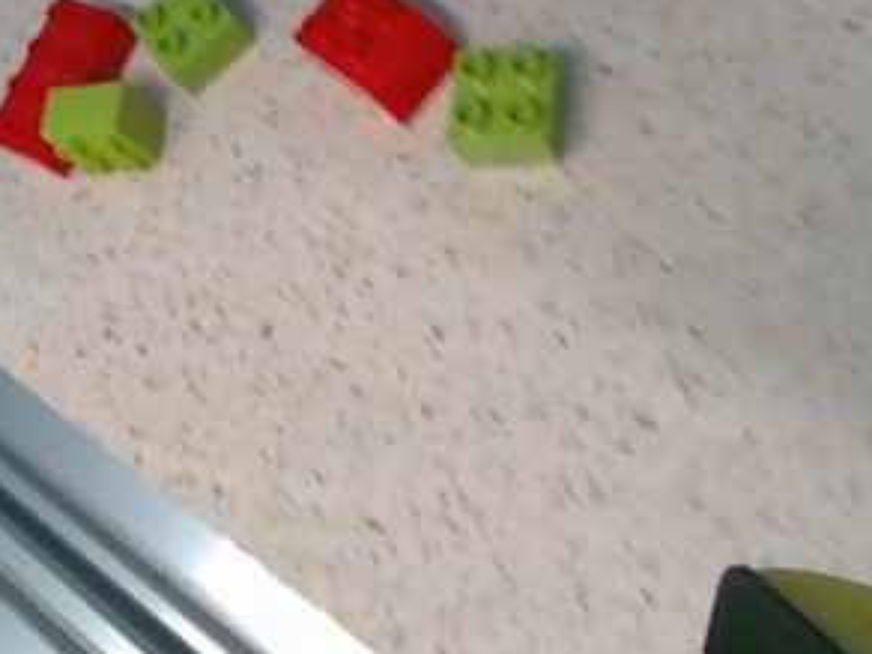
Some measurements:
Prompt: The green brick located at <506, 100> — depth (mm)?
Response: 357 mm

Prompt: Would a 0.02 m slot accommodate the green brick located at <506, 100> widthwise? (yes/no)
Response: No

